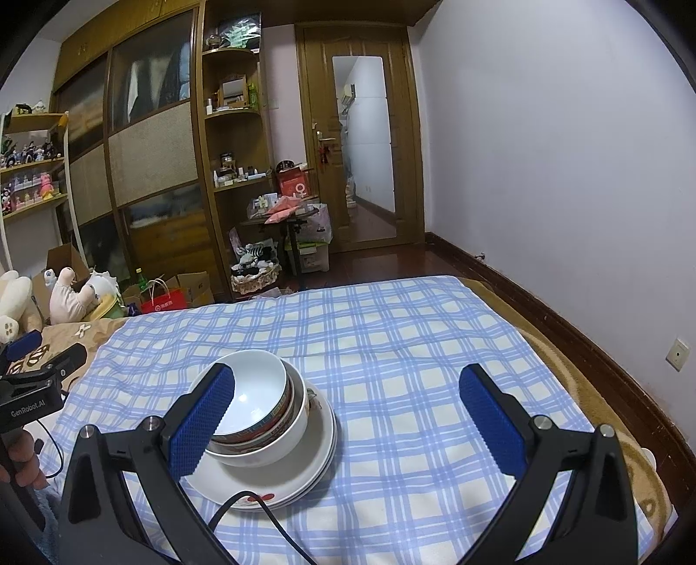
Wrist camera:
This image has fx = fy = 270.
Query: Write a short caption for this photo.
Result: A gripper reaches toward stacked bowls and plates on a checked cloth in a bedroom.
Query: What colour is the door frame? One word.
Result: Brown
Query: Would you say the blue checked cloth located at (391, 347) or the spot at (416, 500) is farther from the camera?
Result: blue checked cloth located at (391, 347)
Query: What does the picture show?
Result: A room with a stack of bowls and plates on a blue and white checked cloth between gripper jaws, with shelves, a wooden door and a plain wall behind.
